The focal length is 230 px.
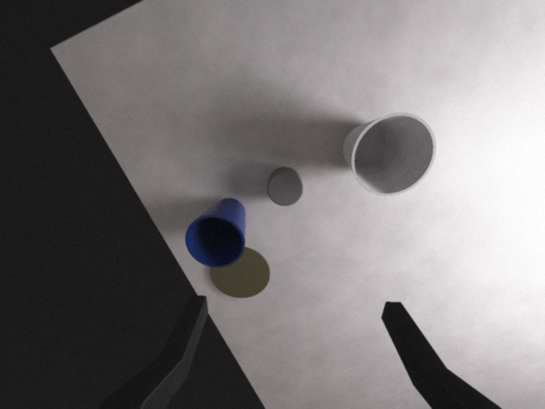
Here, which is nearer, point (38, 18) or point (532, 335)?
point (532, 335)

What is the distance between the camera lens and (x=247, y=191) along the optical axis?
1.136 feet

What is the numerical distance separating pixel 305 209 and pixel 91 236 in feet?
3.717

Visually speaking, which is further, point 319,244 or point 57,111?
point 57,111

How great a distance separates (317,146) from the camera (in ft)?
1.057

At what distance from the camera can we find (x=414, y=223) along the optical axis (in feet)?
1.178

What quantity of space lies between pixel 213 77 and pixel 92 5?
855 mm

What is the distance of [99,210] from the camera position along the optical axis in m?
1.022

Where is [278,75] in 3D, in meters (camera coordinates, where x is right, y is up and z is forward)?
(0.007, 0.161, 0.293)

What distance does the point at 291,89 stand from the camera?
298 millimetres

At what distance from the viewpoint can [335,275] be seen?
0.394 meters

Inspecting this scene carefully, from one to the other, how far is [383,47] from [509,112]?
0.614 ft

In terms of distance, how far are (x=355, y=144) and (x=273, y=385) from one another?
1.690ft

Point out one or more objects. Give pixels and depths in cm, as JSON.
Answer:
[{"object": "coaster", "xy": [242, 276], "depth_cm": 39.3}, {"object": "cylinder", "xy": [284, 186], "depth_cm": 30.7}, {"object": "cup", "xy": [218, 234], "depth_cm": 33.9}]

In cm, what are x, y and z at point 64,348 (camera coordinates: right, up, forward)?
(-116.6, -80.9, 131.8)

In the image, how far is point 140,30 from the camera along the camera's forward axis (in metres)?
0.280

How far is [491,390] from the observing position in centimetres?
48.5
